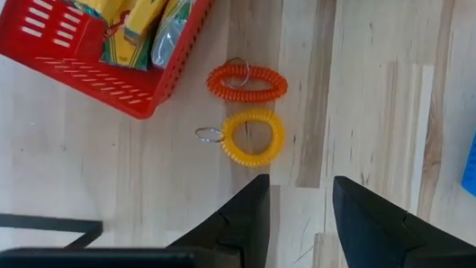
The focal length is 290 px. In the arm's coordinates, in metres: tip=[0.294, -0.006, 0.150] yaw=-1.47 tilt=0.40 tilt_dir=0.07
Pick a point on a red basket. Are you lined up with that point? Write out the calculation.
Red basket: pixel (48, 36)
Spot straight below the gripper: (285, 172)
Offset right in the image ~ -0.177 m
Offset up in the image ~ 0.104 m
Image right, in the arm's axes = (cos(yaw), sin(yaw)) = (cos(-1.47), sin(-1.47)) = (0.101, -0.995)
Image up, in the arm's axes = (-sin(yaw), cos(yaw)) = (0.995, 0.101)
Move = offset right * image right + offset up * image up = -0.177 * (0.101, -0.995) + 0.104 * (0.995, 0.101) = (0.086, 0.187) m
Goal = tip + move = (0.294, -0.006) + (0.086, 0.187) = (0.380, 0.181) m
Distance to move = sqrt(0.086**2 + 0.187**2) = 0.206 m
Lined up (within 0.02 m)? 0.206 >= 0.02, so no
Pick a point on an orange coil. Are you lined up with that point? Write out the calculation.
Orange coil: pixel (229, 71)
Spot straight below the gripper: (285, 172)
Offset right in the image ~ -0.045 m
Offset up in the image ~ 0.083 m
Image right, in the arm's axes = (cos(yaw), sin(yaw)) = (cos(-1.47), sin(-1.47)) = (0.101, -0.995)
Image up, in the arm's axes = (-sin(yaw), cos(yaw)) = (0.995, 0.101)
Move = offset right * image right + offset up * image up = -0.045 * (0.101, -0.995) + 0.083 * (0.995, 0.101) = (0.078, 0.053) m
Goal = tip + move = (0.294, -0.006) + (0.078, 0.053) = (0.372, 0.047) m
Distance to move = sqrt(0.078**2 + 0.053**2) = 0.094 m
Lined up (within 0.02 m)? 0.094 >= 0.02, so no
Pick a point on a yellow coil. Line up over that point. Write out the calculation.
Yellow coil: pixel (257, 114)
Spot straight below the gripper: (285, 172)
Offset right in the image ~ -0.023 m
Offset up in the image ~ 0.049 m
Image right, in the arm's axes = (cos(yaw), sin(yaw)) = (cos(-1.47), sin(-1.47)) = (0.101, -0.995)
Image up, in the arm's axes = (-sin(yaw), cos(yaw)) = (0.995, 0.101)
Move = offset right * image right + offset up * image up = -0.023 * (0.101, -0.995) + 0.049 * (0.995, 0.101) = (0.046, 0.028) m
Goal = tip + move = (0.294, -0.006) + (0.046, 0.028) = (0.340, 0.022) m
Distance to move = sqrt(0.046**2 + 0.028**2) = 0.054 m
Lined up already (within 0.02 m)? 0.054 >= 0.02, so no
